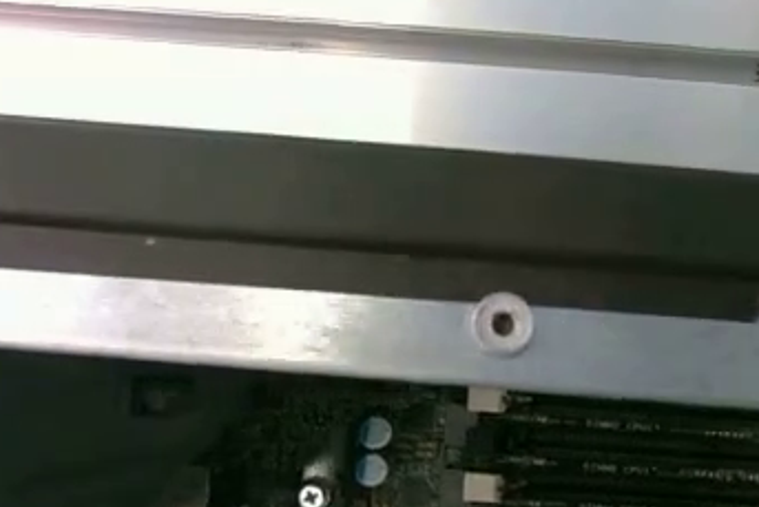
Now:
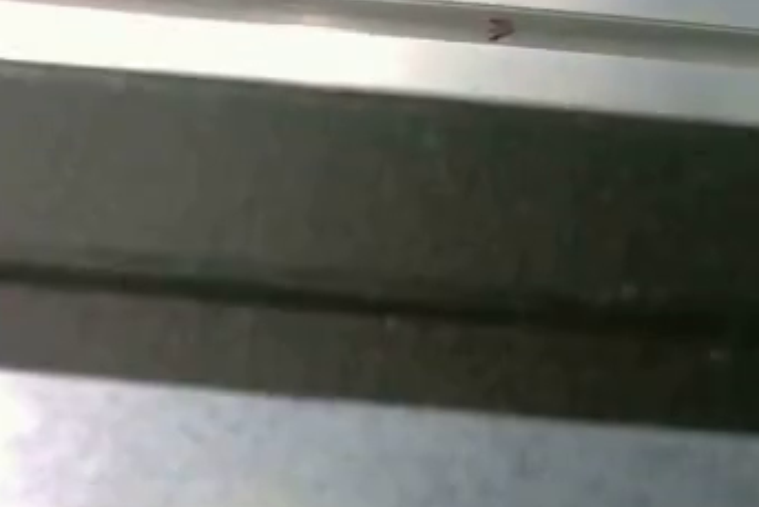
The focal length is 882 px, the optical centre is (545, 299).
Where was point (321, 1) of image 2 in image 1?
[620, 50]
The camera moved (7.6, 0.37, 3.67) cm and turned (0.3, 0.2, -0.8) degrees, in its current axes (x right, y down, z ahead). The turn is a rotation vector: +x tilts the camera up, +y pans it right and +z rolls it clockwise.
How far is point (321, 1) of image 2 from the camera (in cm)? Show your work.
In image 1: (620, 50)
Lens distortion: small
With the camera's turn undone = (620, 50) rotated by (-0.3, -0.2, 0.8) degrees = (620, 56)
Parallax in x = 620 - 321 = 299 px
Pixels from centre = 620 - 545 = 75 px
Depth = (focal length * move right - pixels from centre * move ahead) / parallax = (882 * 7.6 - 75 * 3.67) / 299 = (6703.2 - 275.25) / 299 = 6427.95 / 299 = 21.5 cm
